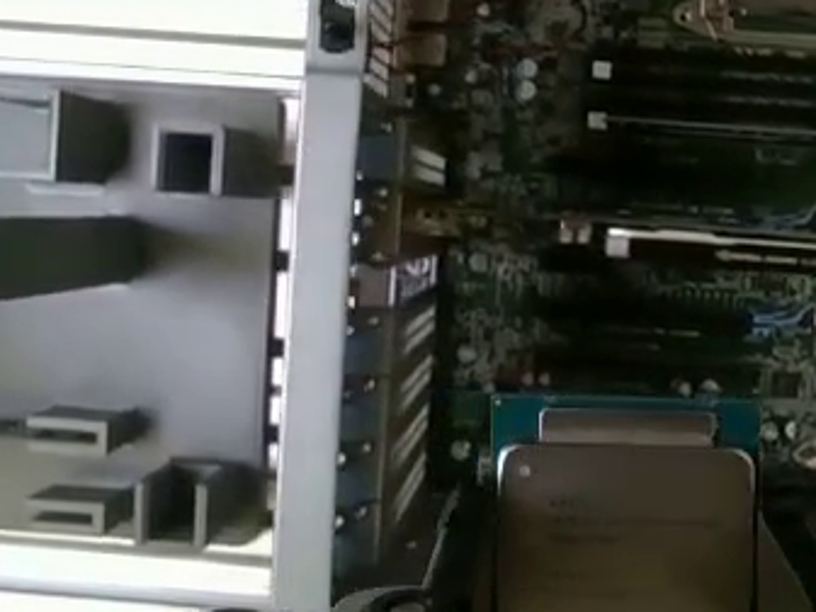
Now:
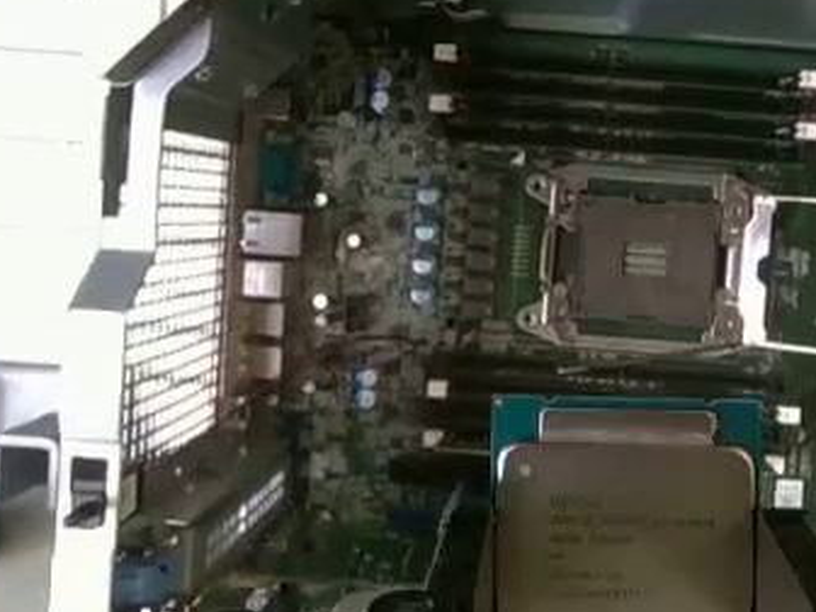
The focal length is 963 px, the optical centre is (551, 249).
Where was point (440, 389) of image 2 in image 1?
[605, 71]
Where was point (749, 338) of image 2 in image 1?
out of view
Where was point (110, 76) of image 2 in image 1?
out of view
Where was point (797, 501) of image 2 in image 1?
out of view
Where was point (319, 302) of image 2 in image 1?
out of view
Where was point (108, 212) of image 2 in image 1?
out of view
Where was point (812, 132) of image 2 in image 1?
out of view
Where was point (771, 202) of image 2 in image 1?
out of view
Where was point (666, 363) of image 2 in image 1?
out of view
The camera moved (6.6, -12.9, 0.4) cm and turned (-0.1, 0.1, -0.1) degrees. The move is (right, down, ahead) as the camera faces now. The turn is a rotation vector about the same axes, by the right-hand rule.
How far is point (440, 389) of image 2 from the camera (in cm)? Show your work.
Match in image 1: (605, 71)
Lens distortion: small
Corrected for the turn = (605, 71) rotated by (0.1, -0.1, 0.1) degrees = (604, 69)
Disparity in y = 69 - 389 = -320 px
Pixels from centre = 69 - 249 = -180 px
Depth = (focal length * move down - pixels from centre * move ahead) / disparity = (963 * (-12.9) - (-180) * 0.4) / (-320) = (-12422.7 - (-72)) / (-320) = -12350.7 / (-320) = 38.6 cm
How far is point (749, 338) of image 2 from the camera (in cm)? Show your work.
Match in image 1: out of view, so can't triangulate
Depth ~ 39.2 cm
